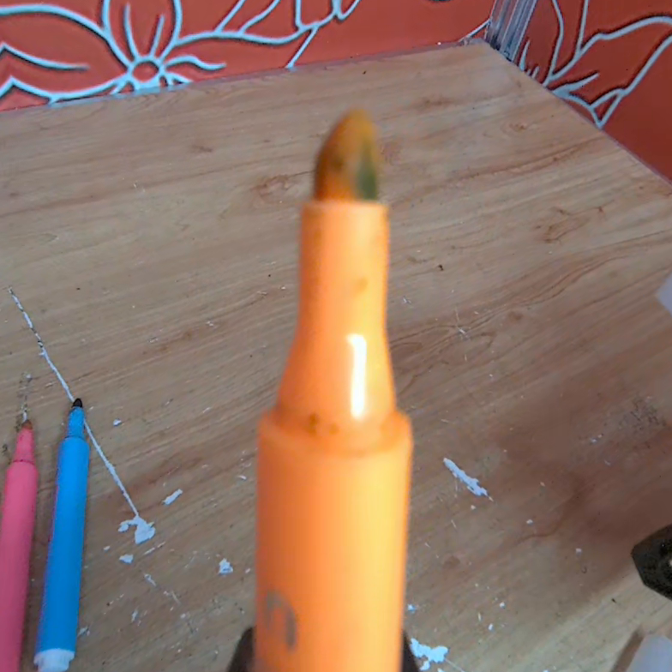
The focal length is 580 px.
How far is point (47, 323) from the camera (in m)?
0.350
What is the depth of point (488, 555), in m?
0.297
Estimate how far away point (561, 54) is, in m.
0.695
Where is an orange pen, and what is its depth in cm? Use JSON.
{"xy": [332, 511], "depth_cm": 5.1}
